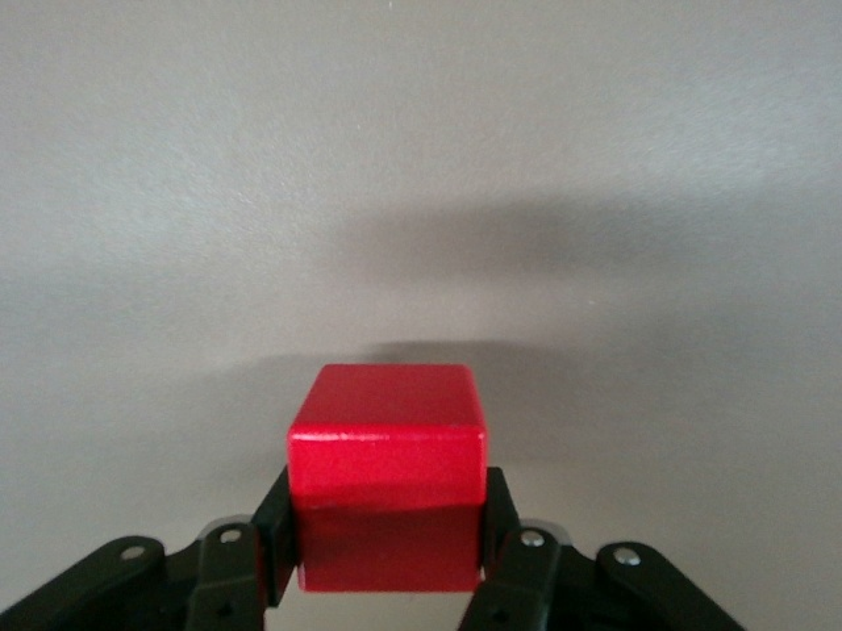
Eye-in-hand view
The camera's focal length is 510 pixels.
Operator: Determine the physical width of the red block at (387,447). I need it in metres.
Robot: 0.052 m
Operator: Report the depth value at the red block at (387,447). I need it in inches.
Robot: 5.2 in
